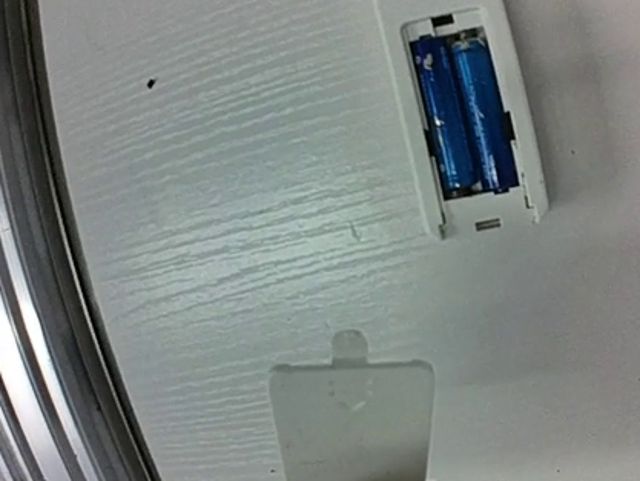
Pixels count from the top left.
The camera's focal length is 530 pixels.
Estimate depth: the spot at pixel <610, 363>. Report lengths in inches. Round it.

6

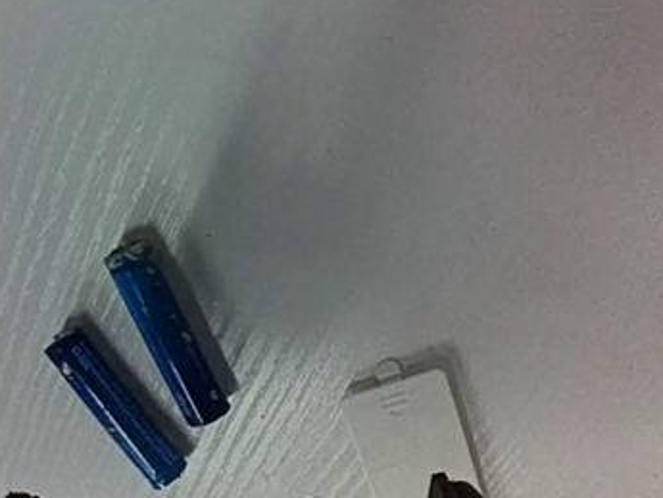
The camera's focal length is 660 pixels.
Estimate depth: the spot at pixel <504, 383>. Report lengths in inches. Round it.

6

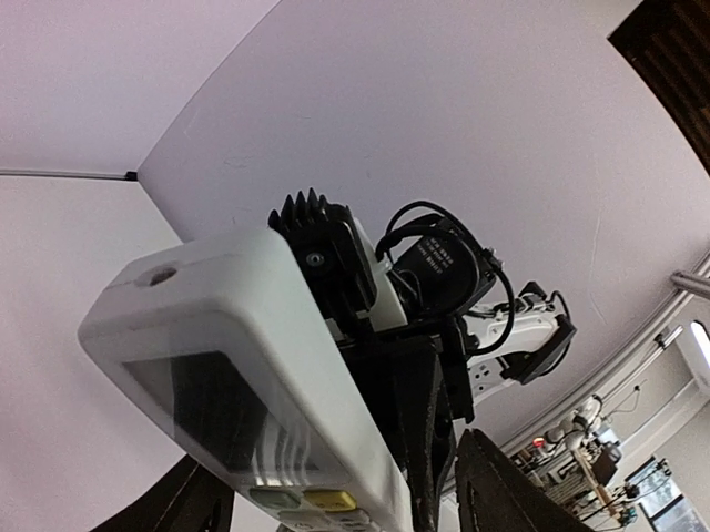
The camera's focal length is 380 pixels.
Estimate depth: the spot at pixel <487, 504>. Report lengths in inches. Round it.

3

